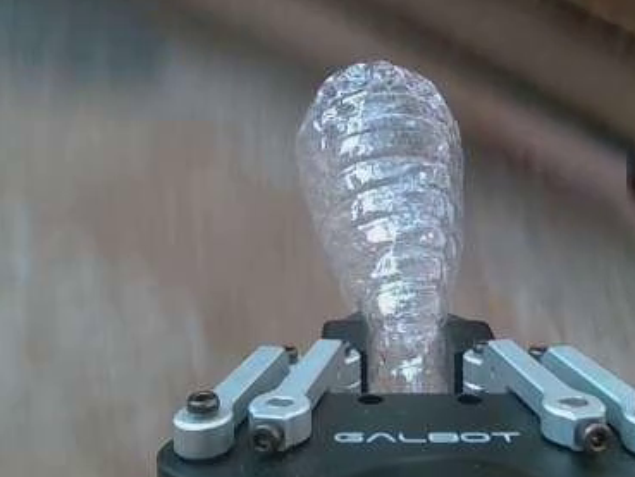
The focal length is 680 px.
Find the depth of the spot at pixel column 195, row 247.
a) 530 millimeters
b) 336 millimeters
a) 530 millimeters
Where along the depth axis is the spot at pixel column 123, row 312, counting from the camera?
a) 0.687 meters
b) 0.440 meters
b) 0.440 meters
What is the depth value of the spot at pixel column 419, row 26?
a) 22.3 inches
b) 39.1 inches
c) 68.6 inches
c) 68.6 inches
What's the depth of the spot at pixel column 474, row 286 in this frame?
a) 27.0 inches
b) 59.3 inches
a) 27.0 inches
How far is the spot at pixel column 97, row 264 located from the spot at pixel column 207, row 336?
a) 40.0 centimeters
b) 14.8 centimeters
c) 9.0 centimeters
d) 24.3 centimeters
c) 9.0 centimeters
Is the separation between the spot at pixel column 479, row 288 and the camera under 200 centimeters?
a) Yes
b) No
a) Yes
